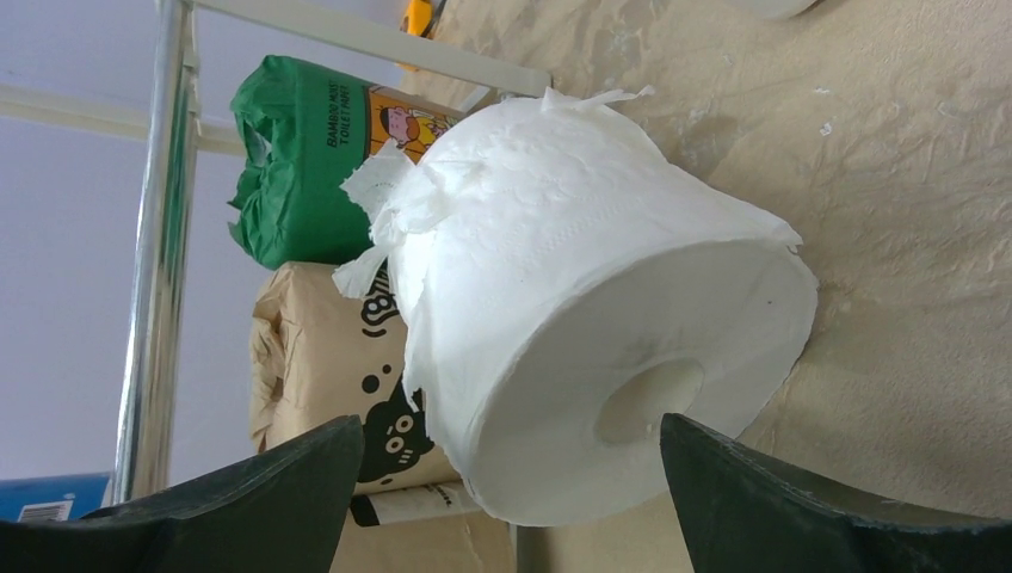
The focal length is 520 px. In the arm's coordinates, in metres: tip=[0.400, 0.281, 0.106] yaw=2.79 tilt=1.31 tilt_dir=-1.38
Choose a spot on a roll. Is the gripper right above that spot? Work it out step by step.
Roll: pixel (605, 289)
Spot straight below the gripper: (506, 421)
Error right in the picture ~ 0.047 m
Error up in the picture ~ 0.028 m
Picture right, in the arm's axes = (cos(yaw), sin(yaw)) = (cos(2.79), sin(2.79)) = (-0.939, 0.344)
Picture up, in the arm's axes = (-sin(yaw), cos(yaw)) = (-0.344, -0.939)
Move = error right * picture right + error up * picture up = 0.047 * (-0.939, 0.344) + 0.028 * (-0.344, -0.939) = (-0.054, -0.010) m
Target = tip + move = (0.400, 0.281) + (-0.054, -0.010) = (0.346, 0.271) m
Length of the move = sqrt((-0.054)**2 + (-0.010)**2) = 0.055 m
Lined up (within 0.02 m)? 0.055 >= 0.02, so no
